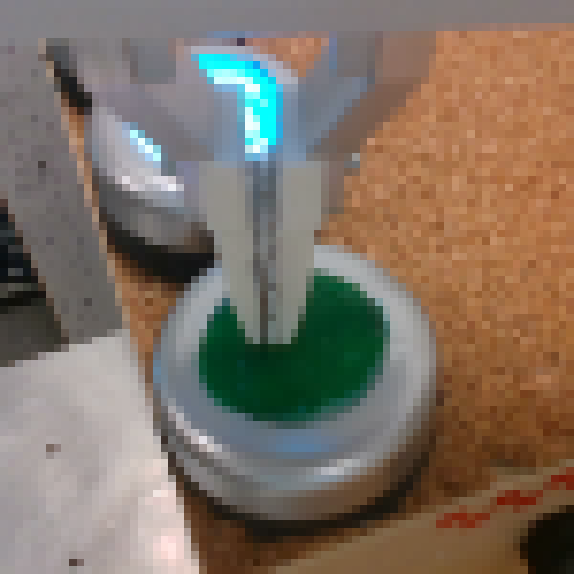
depth from camera for pixel [432, 256]
Measure in mm.
244 millimeters

depth from camera for pixel [248, 524]
Measure in mm.
193 millimeters

depth from camera for pixel [332, 302]
Measure in mm.
189 millimeters

